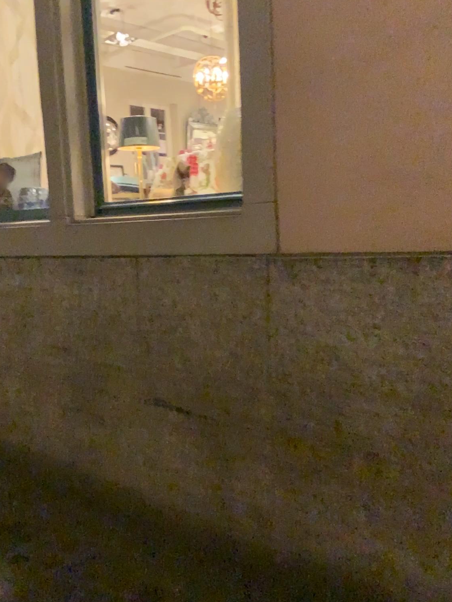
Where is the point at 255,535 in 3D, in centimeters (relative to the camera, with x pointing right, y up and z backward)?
(10, -84, -229)

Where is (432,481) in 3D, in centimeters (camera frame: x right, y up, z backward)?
(60, -52, -187)

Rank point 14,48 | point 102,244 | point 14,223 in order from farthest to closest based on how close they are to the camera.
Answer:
point 14,48 > point 14,223 > point 102,244

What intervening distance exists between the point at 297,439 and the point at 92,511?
41.9 inches

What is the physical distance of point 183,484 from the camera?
2.48 metres

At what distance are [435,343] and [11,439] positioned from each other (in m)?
2.20

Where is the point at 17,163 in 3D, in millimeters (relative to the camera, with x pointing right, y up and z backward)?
(-1140, 756, -3476)

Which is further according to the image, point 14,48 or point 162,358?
point 14,48

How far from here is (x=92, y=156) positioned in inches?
111

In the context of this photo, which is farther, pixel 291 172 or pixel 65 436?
pixel 65 436

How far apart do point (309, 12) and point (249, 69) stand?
0.84 ft

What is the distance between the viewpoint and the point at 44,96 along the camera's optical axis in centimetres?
282

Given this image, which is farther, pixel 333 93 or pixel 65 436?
pixel 65 436

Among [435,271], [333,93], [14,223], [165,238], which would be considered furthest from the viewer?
[14,223]

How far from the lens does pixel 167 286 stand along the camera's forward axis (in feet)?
7.99

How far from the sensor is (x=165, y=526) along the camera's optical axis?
8.32 feet

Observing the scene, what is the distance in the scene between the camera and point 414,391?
188 cm

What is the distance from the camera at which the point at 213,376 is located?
7.67 ft

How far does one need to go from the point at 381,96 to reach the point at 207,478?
4.80 ft

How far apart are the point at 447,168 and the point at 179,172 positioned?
3.88ft

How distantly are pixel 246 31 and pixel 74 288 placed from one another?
1284 mm

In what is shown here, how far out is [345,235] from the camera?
2.00m

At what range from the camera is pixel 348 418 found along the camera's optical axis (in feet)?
6.61
